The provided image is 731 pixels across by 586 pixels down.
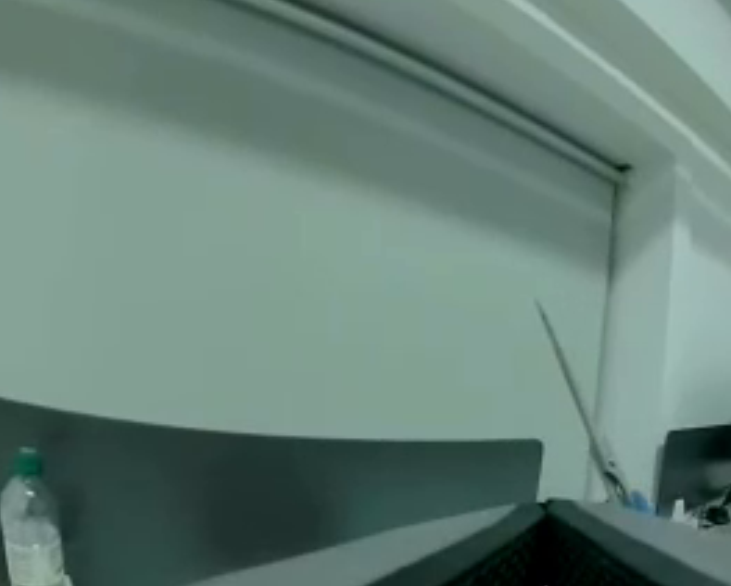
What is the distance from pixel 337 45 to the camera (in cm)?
91.1

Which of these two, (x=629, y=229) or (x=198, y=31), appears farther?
(x=629, y=229)

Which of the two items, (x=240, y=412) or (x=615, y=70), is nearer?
(x=240, y=412)

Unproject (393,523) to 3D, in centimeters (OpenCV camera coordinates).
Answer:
(2.1, 33.8, 59.2)

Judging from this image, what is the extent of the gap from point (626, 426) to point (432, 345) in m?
0.592

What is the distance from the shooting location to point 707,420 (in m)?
0.988

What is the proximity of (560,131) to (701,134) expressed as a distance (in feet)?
1.962

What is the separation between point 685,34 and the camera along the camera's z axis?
87.9cm

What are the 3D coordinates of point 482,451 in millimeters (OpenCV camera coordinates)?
(173, 259, 640)

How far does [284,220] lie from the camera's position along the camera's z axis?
0.860m

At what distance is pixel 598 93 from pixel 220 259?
92.3 cm

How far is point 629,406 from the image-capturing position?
946 mm

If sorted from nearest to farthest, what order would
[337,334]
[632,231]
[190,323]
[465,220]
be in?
[190,323]
[337,334]
[465,220]
[632,231]

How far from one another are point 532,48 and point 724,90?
78.0 cm

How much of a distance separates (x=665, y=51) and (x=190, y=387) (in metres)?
1.381

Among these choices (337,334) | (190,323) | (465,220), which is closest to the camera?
(190,323)

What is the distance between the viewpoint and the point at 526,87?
93.9 cm

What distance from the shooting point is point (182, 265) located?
0.803m

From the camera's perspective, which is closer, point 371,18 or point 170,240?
point 170,240

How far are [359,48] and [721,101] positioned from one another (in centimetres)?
110.2

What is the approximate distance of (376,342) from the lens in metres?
0.893

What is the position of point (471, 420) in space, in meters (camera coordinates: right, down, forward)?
(0.229, 0.300, 0.938)

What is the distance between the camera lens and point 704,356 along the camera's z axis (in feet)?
3.264
